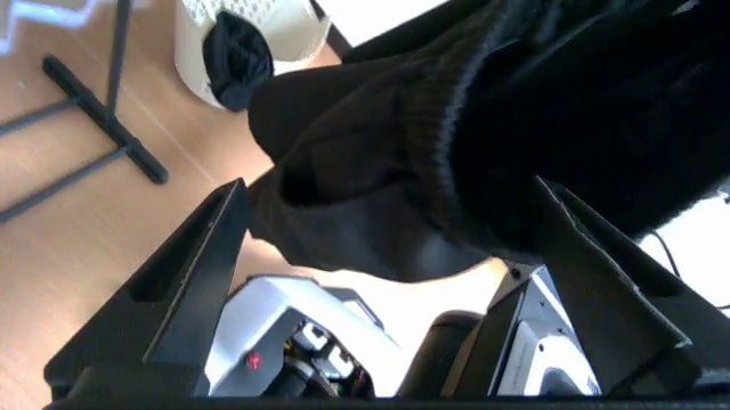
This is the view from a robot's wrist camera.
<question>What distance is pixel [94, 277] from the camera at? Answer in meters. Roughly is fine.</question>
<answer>0.84 meters</answer>
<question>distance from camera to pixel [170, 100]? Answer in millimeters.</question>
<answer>1108 millimeters</answer>
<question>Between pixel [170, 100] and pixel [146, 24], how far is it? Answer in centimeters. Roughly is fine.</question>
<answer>27 centimeters</answer>
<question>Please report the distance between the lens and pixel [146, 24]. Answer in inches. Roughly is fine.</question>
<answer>45 inches</answer>
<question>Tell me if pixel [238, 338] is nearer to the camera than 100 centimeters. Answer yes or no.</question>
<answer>yes</answer>
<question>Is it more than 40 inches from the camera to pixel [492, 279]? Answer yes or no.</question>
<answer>yes</answer>
